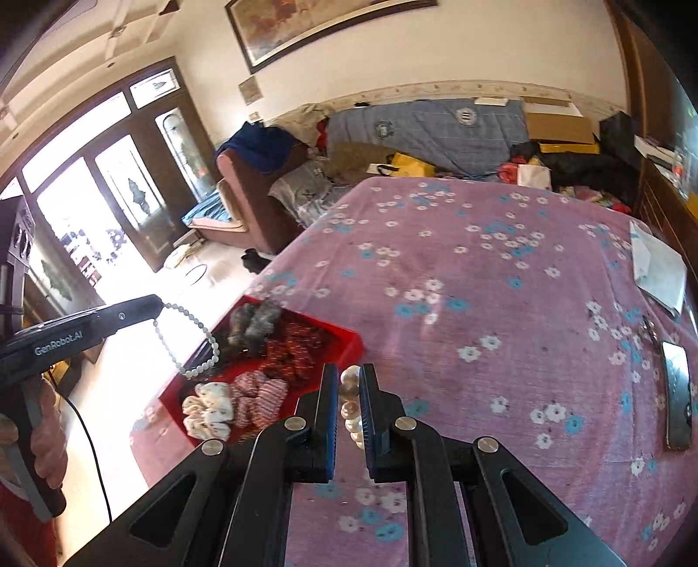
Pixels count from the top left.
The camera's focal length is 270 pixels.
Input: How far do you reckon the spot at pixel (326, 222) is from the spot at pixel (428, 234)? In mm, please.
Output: around 241 mm
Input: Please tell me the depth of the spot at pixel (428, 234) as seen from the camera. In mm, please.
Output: around 476 mm
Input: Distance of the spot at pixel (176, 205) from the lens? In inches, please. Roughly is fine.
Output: around 114 in
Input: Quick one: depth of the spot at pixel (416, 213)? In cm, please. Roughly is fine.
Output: around 54 cm
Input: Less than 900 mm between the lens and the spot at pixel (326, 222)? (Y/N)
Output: Y
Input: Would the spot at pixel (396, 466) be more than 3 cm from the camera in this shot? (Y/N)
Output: Y
